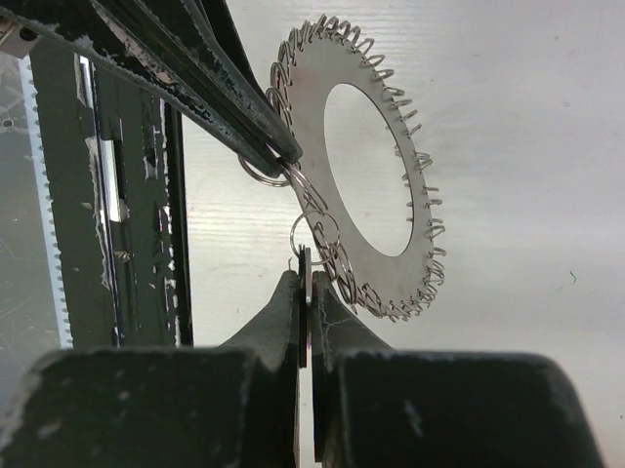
- For this image, is the spot at [604, 167] less than 0.41 m away from the camera? Yes or no?
- yes
- For this image, is the spot at [232, 185] less than 0.2 m away from the camera? Yes or no?
- no
- For this image, is the spot at [104, 324] less than 0.2 m away from the camera? Yes or no?
- no
- For this image, is the spot at [180, 233] less than 0.7 m away from the camera? Yes or no?
- yes
- For this image, is the spot at [535, 93] less than 0.36 m away from the camera? Yes or no?
- yes
